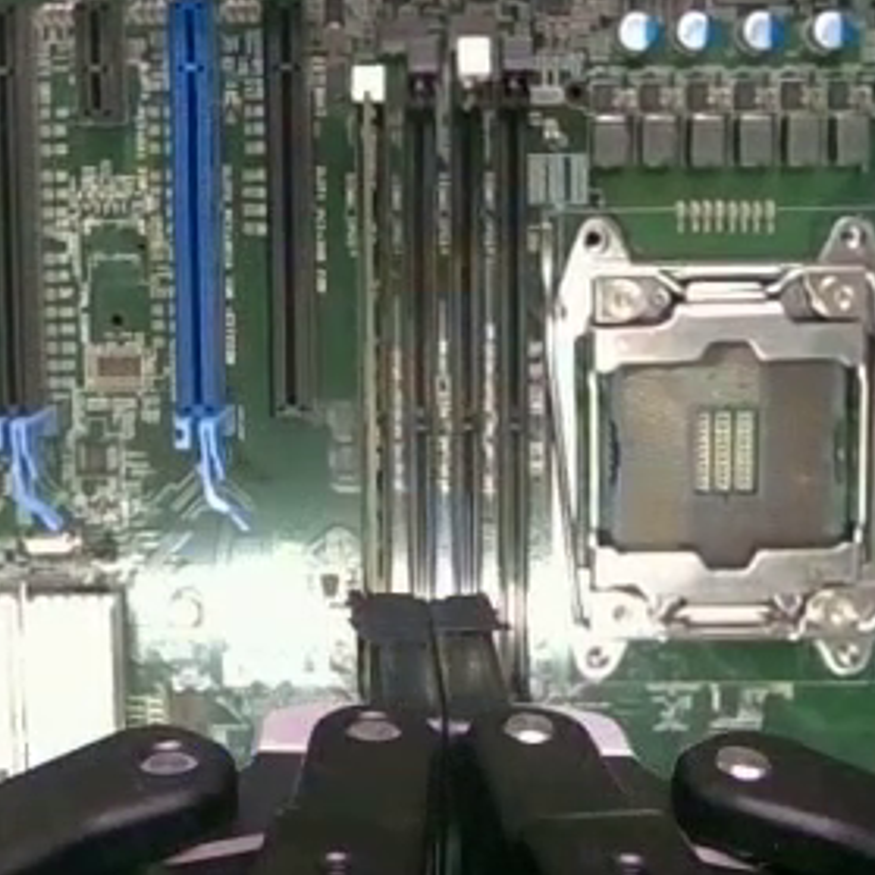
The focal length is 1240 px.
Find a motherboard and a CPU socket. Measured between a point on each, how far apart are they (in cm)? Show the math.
Motherboard: at (255, 217), depth ≈ 27.6 cm
CPU socket: at (729, 478), depth ≈ 27.5 cm
Offset across the image ≈ 12.0 cm
Depth offset = 27.6 - 27.5 = 0.1 cm
Straight-line distance = √(offset across the image² + depth offset²) = √(12.0² + 0.1²) = 12.0 cm
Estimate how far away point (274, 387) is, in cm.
27.4
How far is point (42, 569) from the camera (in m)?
0.283
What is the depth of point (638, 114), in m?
0.272
